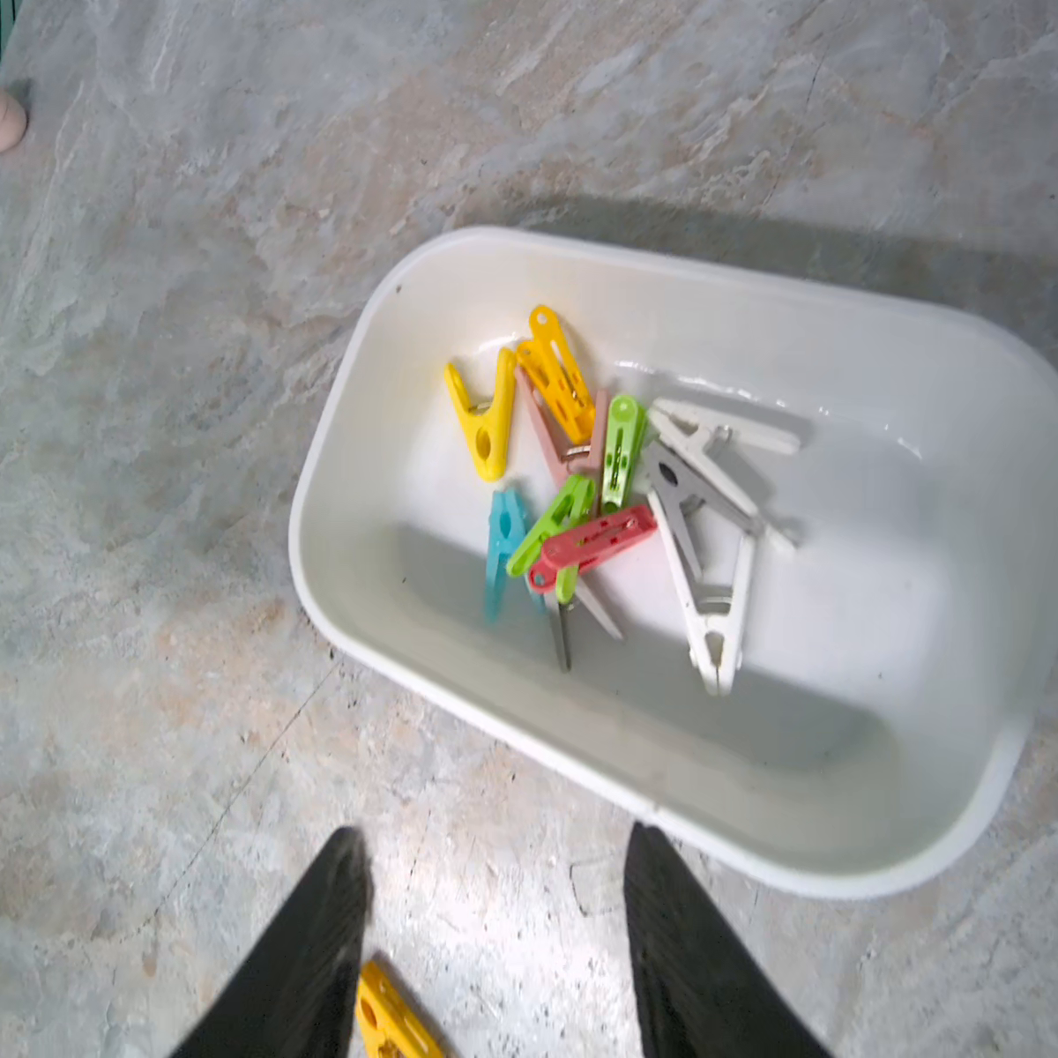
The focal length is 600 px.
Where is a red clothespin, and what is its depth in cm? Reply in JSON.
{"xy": [587, 545], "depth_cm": 24.2}
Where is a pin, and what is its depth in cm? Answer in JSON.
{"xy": [547, 358], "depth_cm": 26.3}
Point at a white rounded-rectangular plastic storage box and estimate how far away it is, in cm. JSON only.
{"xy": [834, 777], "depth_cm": 21.6}
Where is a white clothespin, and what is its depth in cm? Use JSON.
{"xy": [711, 629], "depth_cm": 23.3}
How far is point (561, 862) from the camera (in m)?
0.25
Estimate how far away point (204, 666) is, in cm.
32.4
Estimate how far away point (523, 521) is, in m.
0.27
